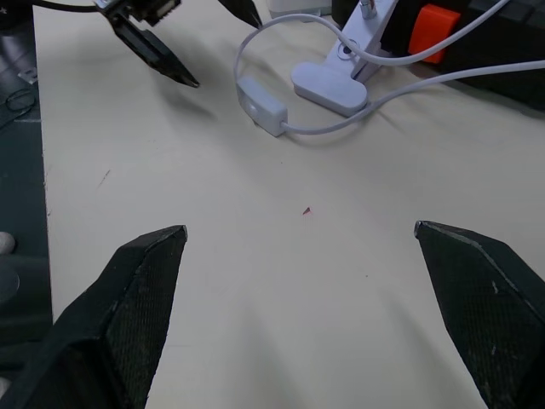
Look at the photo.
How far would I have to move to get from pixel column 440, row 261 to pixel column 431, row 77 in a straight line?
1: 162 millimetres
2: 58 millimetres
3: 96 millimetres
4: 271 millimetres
4
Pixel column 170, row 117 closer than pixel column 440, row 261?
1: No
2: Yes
1
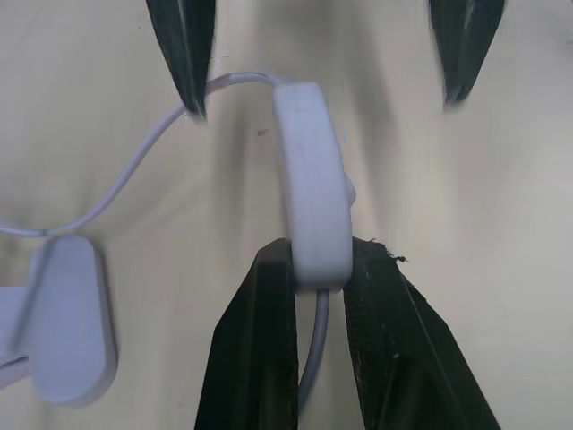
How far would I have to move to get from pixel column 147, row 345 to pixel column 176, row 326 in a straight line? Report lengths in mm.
15 millimetres.
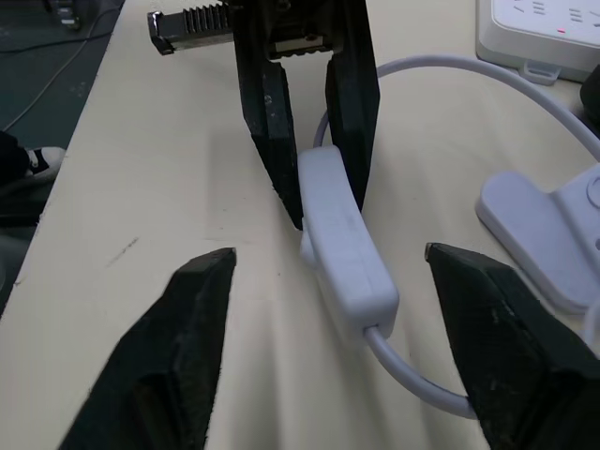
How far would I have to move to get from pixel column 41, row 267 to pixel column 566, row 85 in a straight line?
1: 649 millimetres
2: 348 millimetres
2
